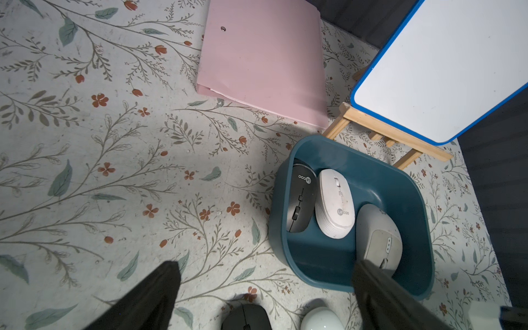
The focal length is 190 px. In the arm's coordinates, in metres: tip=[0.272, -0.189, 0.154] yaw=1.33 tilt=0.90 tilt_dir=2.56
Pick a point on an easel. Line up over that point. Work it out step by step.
Easel: pixel (385, 132)
Going straight down, the gripper lands at: (217, 252)
Offset right in the picture: about 0.219 m
Offset up in the picture: about 0.151 m
Picture right, in the arm's axes = (cos(yaw), sin(yaw)) = (cos(1.33), sin(1.33)) = (0.238, 0.971)
Picture up, in the arm's axes = (-sin(yaw), cos(yaw)) = (-0.971, 0.238)
Move = offset right * picture right + offset up * picture up = 0.219 * (0.238, 0.971) + 0.151 * (-0.971, 0.238) = (-0.094, 0.249) m
Goal = tip + move = (0.272, -0.189) + (-0.094, 0.249) = (0.178, 0.060) m
Distance to move = sqrt((-0.094)^2 + 0.249^2) = 0.266 m
Lined up before the move (within 0.02 m)? 0.266 >= 0.02, so no
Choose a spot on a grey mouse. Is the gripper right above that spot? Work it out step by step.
Grey mouse: pixel (303, 188)
Going straight down, the gripper lands at: (217, 252)
Offset right in the picture: about 0.102 m
Offset up in the picture: about 0.074 m
Picture right, in the arm's axes = (cos(yaw), sin(yaw)) = (cos(1.33), sin(1.33)) = (0.238, 0.971)
Picture up, in the arm's axes = (-sin(yaw), cos(yaw)) = (-0.971, 0.238)
Move = offset right * picture right + offset up * picture up = 0.102 * (0.238, 0.971) + 0.074 * (-0.971, 0.238) = (-0.048, 0.117) m
Goal = tip + move = (0.272, -0.189) + (-0.048, 0.117) = (0.224, -0.072) m
Distance to move = sqrt((-0.048)^2 + 0.117^2) = 0.126 m
Lined up (within 0.02 m)? 0.126 >= 0.02, so no
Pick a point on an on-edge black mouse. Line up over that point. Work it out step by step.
On-edge black mouse: pixel (248, 318)
Going straight down, the gripper lands at: (217, 252)
Offset right in the picture: about 0.035 m
Offset up in the picture: about -0.058 m
Picture right, in the arm's axes = (cos(yaw), sin(yaw)) = (cos(1.33), sin(1.33)) = (0.238, 0.971)
Picture up, in the arm's axes = (-sin(yaw), cos(yaw)) = (-0.971, 0.238)
Move = offset right * picture right + offset up * picture up = 0.035 * (0.238, 0.971) + (-0.058) * (-0.971, 0.238) = (0.065, 0.020) m
Goal = tip + move = (0.272, -0.189) + (0.065, 0.020) = (0.337, -0.169) m
Distance to move = sqrt(0.065^2 + 0.020^2) = 0.068 m
Lined up before the move (within 0.02 m)? 0.068 >= 0.02, so no
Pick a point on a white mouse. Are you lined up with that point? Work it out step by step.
White mouse: pixel (378, 238)
Going straight down, the gripper lands at: (217, 252)
Offset right in the picture: about 0.223 m
Offset up in the picture: about 0.014 m
Picture right, in the arm's axes = (cos(yaw), sin(yaw)) = (cos(1.33), sin(1.33)) = (0.238, 0.971)
Picture up, in the arm's axes = (-sin(yaw), cos(yaw)) = (-0.971, 0.238)
Move = offset right * picture right + offset up * picture up = 0.223 * (0.238, 0.971) + 0.014 * (-0.971, 0.238) = (0.039, 0.220) m
Goal = tip + move = (0.272, -0.189) + (0.039, 0.220) = (0.311, 0.031) m
Distance to move = sqrt(0.039^2 + 0.220^2) = 0.223 m
Lined up (within 0.02 m)? 0.223 >= 0.02, so no
